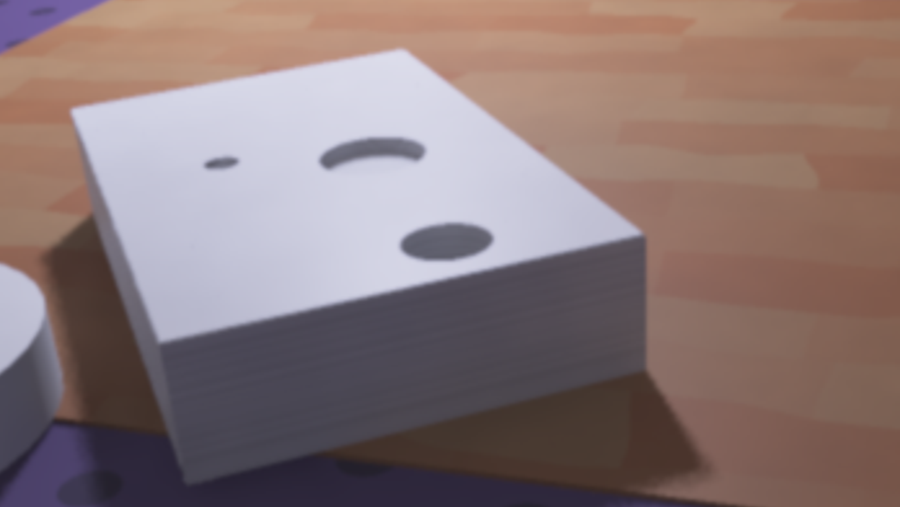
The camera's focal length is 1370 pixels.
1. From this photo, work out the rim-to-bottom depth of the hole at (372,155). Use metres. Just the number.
0.005
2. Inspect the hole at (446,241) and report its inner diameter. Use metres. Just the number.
0.024
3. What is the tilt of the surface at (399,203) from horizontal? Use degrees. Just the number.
0
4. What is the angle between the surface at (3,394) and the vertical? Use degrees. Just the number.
0
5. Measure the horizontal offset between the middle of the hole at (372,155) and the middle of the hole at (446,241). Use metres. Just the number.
0.071
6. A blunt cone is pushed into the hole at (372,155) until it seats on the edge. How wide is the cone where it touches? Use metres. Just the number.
0.032
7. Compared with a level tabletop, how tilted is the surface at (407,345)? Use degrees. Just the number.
90
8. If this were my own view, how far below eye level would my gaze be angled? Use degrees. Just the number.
24
